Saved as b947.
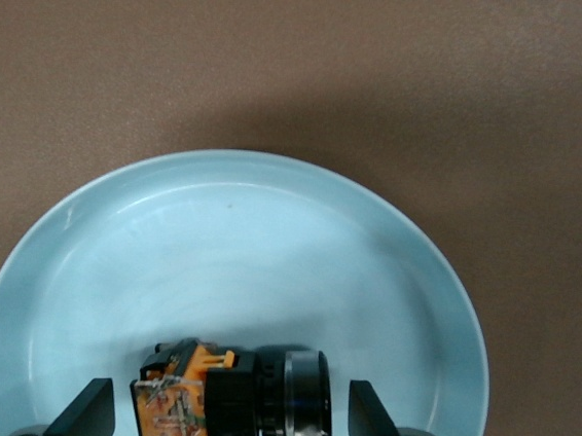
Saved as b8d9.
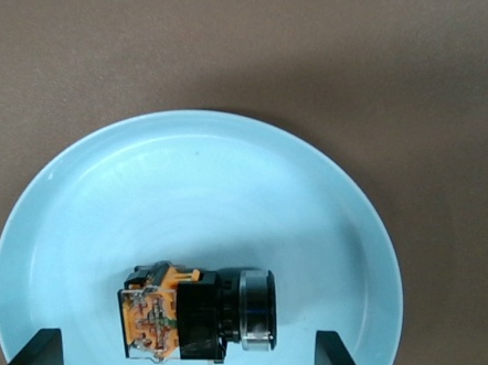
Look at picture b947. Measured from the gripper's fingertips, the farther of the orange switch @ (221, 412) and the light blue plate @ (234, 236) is the light blue plate.
